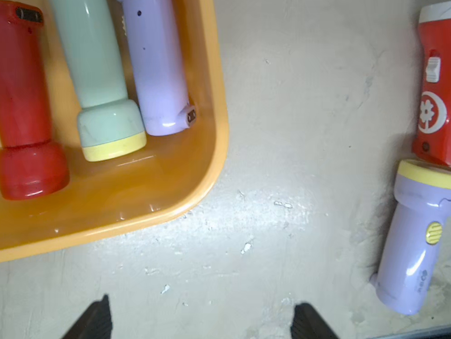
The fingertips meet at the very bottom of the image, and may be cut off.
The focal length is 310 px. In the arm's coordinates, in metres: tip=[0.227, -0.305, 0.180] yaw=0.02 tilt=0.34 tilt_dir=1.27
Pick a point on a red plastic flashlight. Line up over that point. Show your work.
Red plastic flashlight: at (31, 161)
Where the gripper would land: (188, 211)
Gap right in the picture ~ -0.103 m
Gap up in the picture ~ 0.026 m
Picture right, in the arm's axes = (cos(yaw), sin(yaw)) = (cos(0.02), sin(0.02)) = (1.000, 0.020)
Picture up, in the arm's axes = (-sin(yaw), cos(yaw)) = (-0.020, 1.000)
Move = gap right * picture right + gap up * picture up = -0.103 * (1.000, 0.020) + 0.026 * (-0.020, 1.000) = (-0.104, 0.024) m
New position = tip + move = (0.227, -0.305) + (-0.104, 0.024) = (0.123, -0.281) m
Length of the move = sqrt((-0.104)**2 + 0.024**2) = 0.107 m
Lined up before the move (within 0.02 m)? 0.107 >= 0.02, so no
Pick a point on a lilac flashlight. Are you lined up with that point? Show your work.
Lilac flashlight: at (428, 185)
Where the gripper would land: (188, 211)
Gap right in the picture ~ 0.192 m
Gap up in the picture ~ 0.001 m
Picture right, in the arm's axes = (cos(yaw), sin(yaw)) = (cos(0.02), sin(0.02)) = (1.000, 0.020)
Picture up, in the arm's axes = (-sin(yaw), cos(yaw)) = (-0.020, 1.000)
Move = gap right * picture right + gap up * picture up = 0.192 * (1.000, 0.020) + 0.001 * (-0.020, 1.000) = (0.192, 0.005) m
New position = tip + move = (0.227, -0.305) + (0.192, 0.005) = (0.419, -0.300) m
Length of the move = sqrt(0.192**2 + 0.005**2) = 0.192 m
Lined up (within 0.02 m)? 0.192 >= 0.02, so no
